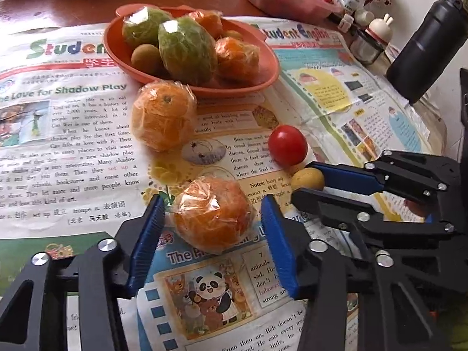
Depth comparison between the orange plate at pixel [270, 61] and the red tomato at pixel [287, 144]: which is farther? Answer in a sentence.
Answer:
Of the orange plate at pixel [270, 61] and the red tomato at pixel [287, 144], the camera is farther from the orange plate.
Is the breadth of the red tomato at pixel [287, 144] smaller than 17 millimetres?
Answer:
no
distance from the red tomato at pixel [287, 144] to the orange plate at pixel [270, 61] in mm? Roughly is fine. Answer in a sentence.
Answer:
Taking depth into account, the red tomato at pixel [287, 144] and the orange plate at pixel [270, 61] are 97 millimetres apart.
